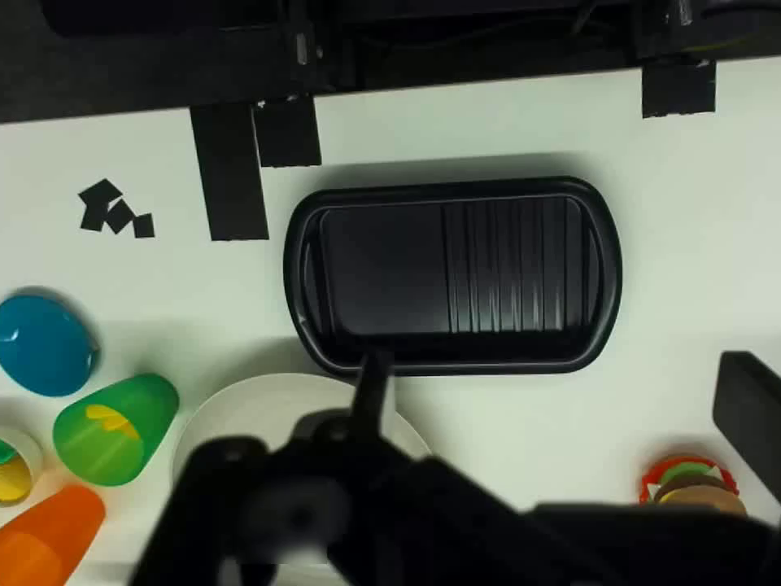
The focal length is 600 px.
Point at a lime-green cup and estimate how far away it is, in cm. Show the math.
Position in the image: (110, 428)
Edge pixels: (100, 390), (141, 469)
Size in pixels = √((141 - 100)² + (469 - 390)²) = 89 px
Physical size ≈ 7.2 cm
Depth = focal length × physical size / size in pixels = 600 × 7.2 / 89 = 48.5 cm
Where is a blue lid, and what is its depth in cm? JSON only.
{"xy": [45, 351], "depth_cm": 53.6}
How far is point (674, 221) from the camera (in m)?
0.450
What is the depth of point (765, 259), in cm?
45.1
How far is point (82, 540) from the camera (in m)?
0.550
